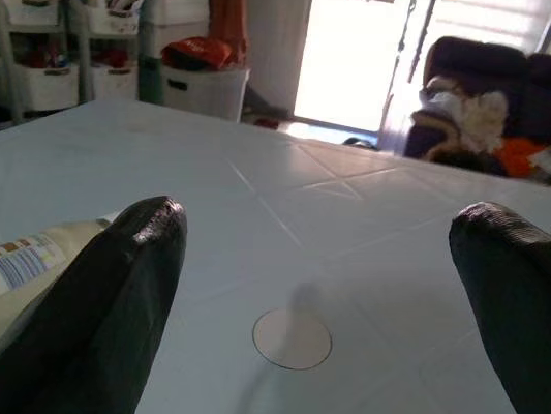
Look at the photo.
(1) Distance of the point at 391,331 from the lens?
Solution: Somewhere near 25.4 cm.
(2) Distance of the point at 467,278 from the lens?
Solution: Somewhere near 9.5 cm.
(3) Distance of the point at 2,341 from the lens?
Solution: Somewhere near 6.4 cm.
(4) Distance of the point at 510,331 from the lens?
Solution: Somewhere near 7.9 cm.
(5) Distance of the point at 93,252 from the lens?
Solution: Somewhere near 7.2 cm.
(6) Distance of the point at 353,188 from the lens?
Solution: Somewhere near 43.1 cm.
